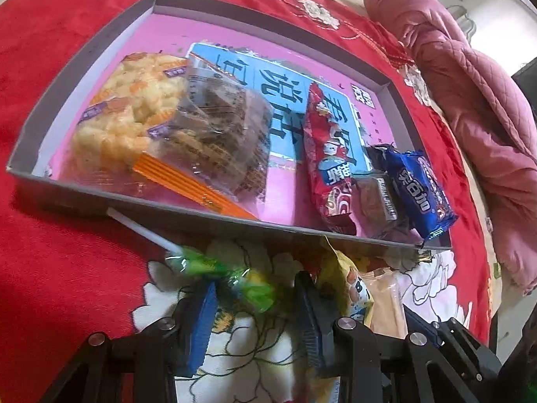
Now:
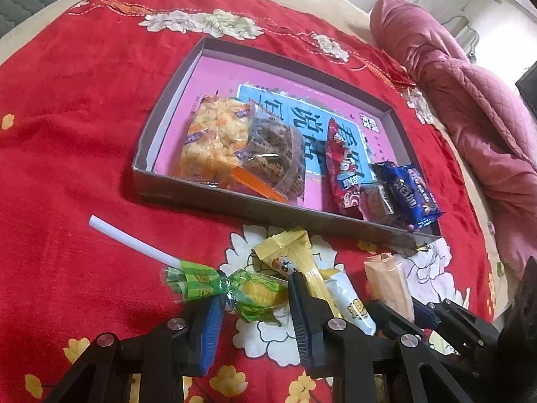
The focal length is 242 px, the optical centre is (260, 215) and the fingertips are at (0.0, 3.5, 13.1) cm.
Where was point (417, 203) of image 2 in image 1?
[431, 206]
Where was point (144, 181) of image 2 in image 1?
[24, 188]
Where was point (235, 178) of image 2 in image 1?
[141, 172]
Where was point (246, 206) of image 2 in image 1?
[170, 219]
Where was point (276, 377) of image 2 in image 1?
out of view
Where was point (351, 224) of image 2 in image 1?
[334, 240]
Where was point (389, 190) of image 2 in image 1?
[392, 185]
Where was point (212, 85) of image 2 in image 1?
[156, 44]
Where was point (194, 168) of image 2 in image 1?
[90, 159]
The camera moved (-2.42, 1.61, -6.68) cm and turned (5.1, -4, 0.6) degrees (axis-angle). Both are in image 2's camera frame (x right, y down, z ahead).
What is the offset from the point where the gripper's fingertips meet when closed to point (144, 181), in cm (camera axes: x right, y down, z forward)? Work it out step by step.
Match in image 1: (24, 188)
Lens distortion: too large to triangulate
Depth by eye ≈ 14.2 cm
Right of the camera ≈ -7.5 cm
Down from the camera ≈ -2.2 cm
From the fingertips = (right, down, depth) - fingertips = (-7.5, -2.2, 14.2) - (0.0, 3.5, 13.1) = (-7.5, -5.7, 1.1) cm
Would the fingertips close on that exact spot? no
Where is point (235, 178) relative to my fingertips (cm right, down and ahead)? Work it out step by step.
Match in image 1: (141, 172)
Lens distortion: too large to triangulate
Depth by eye ≈ 15.8 cm
Right of the camera = (x - centre x) · depth / focal length = (235 - 260) · 15.8 / 242 = -1.6 cm
Down from the camera = (y - centre y) · depth / focal length = (178 - 215) · 15.8 / 242 = -2.4 cm
From the fingertips = (right, down, depth) - fingertips = (-1.6, -2.4, 15.8) - (0.0, 3.5, 13.1) = (-1.6, -5.9, 2.7) cm
Would the fingertips close on that exact spot? no
